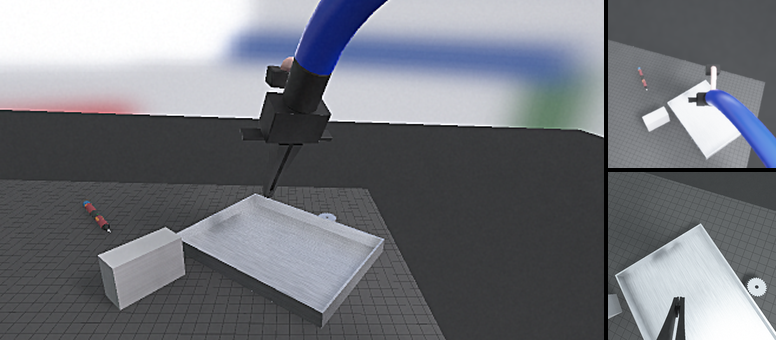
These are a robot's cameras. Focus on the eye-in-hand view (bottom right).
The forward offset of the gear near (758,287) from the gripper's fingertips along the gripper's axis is six centimetres.
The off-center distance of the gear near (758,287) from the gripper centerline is thirteen centimetres right.
